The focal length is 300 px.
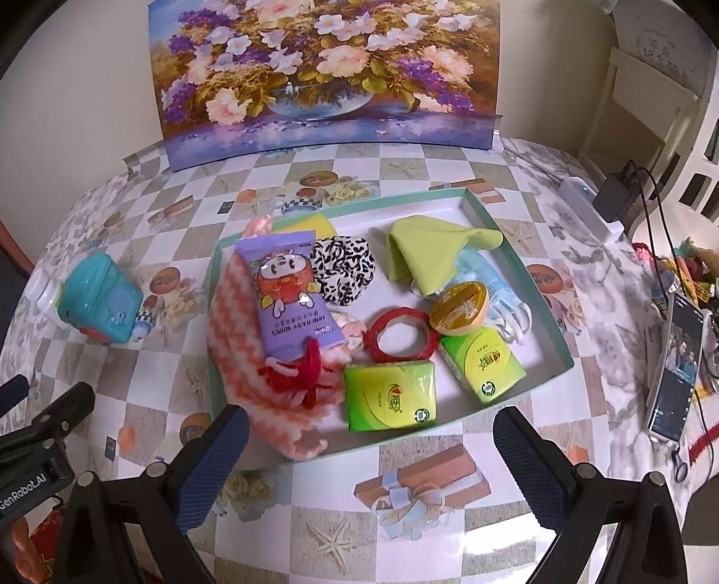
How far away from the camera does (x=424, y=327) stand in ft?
0.782

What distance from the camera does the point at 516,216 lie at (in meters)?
0.328

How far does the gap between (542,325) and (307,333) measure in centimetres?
20.5

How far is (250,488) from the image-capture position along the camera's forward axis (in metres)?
0.183

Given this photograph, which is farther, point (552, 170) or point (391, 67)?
point (552, 170)

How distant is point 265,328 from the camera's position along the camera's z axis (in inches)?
7.90

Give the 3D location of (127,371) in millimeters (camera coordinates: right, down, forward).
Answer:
(-260, 80, 244)

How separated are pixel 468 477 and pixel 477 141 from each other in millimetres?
470

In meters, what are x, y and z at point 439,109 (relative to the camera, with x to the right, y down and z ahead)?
(0.121, -0.291, 0.387)

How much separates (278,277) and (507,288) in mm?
185

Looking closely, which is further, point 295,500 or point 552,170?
point 552,170

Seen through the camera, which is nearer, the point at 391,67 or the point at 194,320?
the point at 194,320

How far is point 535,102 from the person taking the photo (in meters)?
0.408

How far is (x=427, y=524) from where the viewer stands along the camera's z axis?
16.1cm

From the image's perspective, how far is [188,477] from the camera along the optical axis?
0.192 ft

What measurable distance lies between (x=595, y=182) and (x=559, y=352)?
0.413 metres

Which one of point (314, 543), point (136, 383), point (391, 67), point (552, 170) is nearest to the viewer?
point (314, 543)

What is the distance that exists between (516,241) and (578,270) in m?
0.088

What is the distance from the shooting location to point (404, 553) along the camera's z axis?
5.90 inches

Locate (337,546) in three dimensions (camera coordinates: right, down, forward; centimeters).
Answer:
(-1.8, 18.6, 15.6)

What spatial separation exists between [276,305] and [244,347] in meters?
0.044

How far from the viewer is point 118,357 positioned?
25.4 cm

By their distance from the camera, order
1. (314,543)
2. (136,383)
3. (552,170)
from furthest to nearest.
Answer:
1. (552,170)
2. (136,383)
3. (314,543)
